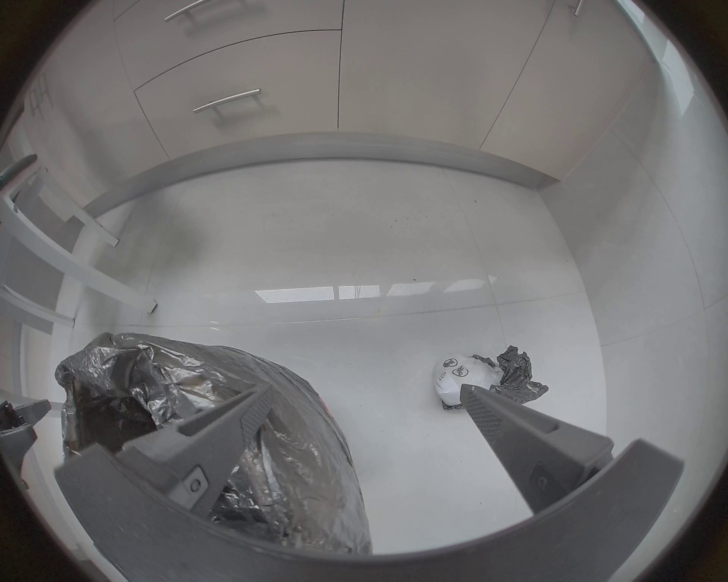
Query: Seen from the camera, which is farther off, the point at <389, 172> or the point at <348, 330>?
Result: point at <389, 172>
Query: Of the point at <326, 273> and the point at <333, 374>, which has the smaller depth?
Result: point at <333, 374>
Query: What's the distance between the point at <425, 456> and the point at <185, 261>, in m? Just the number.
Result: 0.622
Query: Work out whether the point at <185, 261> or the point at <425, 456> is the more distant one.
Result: point at <185, 261>
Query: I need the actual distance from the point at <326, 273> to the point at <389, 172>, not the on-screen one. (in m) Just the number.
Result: 0.355
